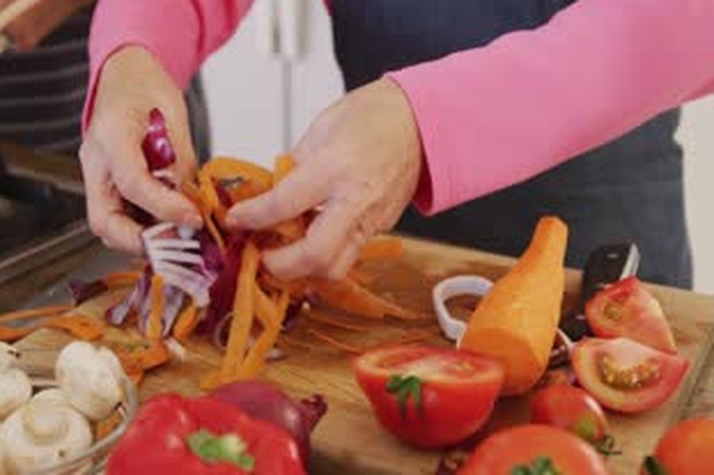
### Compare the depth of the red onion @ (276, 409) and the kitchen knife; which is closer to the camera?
Comparing the red onion @ (276, 409) with the kitchen knife, the nearer to the camera is the red onion.

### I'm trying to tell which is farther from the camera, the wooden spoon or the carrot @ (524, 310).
Seen from the camera, of the wooden spoon and the carrot @ (524, 310) the further one is the wooden spoon.

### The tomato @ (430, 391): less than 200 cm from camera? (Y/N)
Y

